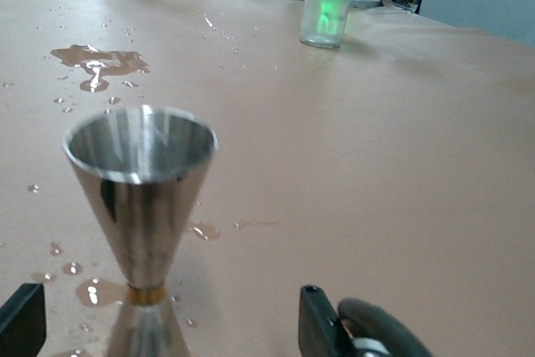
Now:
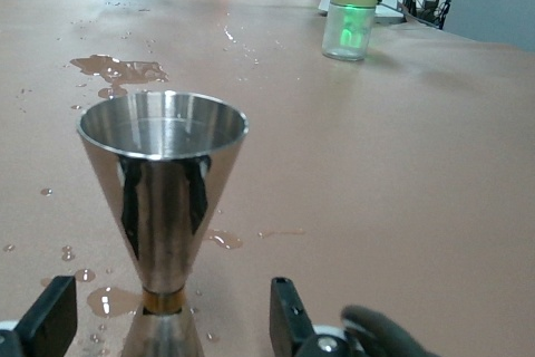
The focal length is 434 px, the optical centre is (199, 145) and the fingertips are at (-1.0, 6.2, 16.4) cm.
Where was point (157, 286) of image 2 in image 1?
[139, 283]
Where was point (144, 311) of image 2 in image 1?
[128, 303]
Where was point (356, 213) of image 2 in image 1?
[328, 202]
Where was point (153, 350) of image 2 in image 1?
[137, 338]
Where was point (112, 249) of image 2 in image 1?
[97, 243]
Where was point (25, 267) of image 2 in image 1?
[16, 262]
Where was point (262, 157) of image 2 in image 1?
[239, 149]
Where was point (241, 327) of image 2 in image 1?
[218, 312]
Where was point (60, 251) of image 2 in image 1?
[49, 246]
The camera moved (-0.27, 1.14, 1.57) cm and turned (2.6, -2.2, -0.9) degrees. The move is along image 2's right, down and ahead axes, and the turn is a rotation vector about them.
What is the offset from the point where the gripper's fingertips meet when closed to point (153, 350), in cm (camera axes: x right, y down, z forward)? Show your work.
Same point in image 1: (137, 338)
Lens distortion: small
With the camera's turn undone = (137, 338) rotated by (-2.6, 2.2, 0.9) degrees = (150, 360)
Parallax in y = 360 - 350 = 10 px
Pixels from centre = 360 - 145 = 215 px
Depth = (focal length · move down - pixels from centre · move ahead) / parallax = (434 · 1.14 - 215 · 1.57) / 10 = (494.76 - 337.55) / 10 = 157.21 / 10 = 15.7 cm
Right of the camera = (x - centre x) · depth / focal length = (153 - 199) · 15.7 / 434 = -1.7 cm
Down from the camera = (y - centre y) · depth / focal length = (350 - 145) · 15.7 / 434 = 7.4 cm
Offset = (right, down, depth) - fingertips = (-1.7, 7.4, 15.7) - (-1.0, 6.2, 16.4) = (-0.7, 1.2, -0.7) cm
If I closed now, would that point be between the fingertips? maybe
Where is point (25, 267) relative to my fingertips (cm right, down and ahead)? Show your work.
Same point in image 1: (16, 262)
Lens distortion: small
With the camera's turn undone = (16, 262) rotated by (-2.6, 2.2, 0.9) degrees = (31, 279)
Parallax in y = 279 - 267 = 12 px
Pixels from centre = 279 - 145 = 134 px
Depth = (focal length · move down - pixels from centre · move ahead) / parallax = (434 · 1.14 - 134 · 1.57) / 12 = (494.76 - 210.38) / 12 = 284.38 / 12 = 23.7 cm
Right of the camera ≈ -9.7 cm
Down from the camera ≈ 6.8 cm
Offset = (right, down, depth) - fingertips = (-9.7, 6.8, 23.7) - (-1.0, 6.2, 16.4) = (-8.7, 0.6, 7.3) cm
If I closed now, would that point be between the fingertips? no
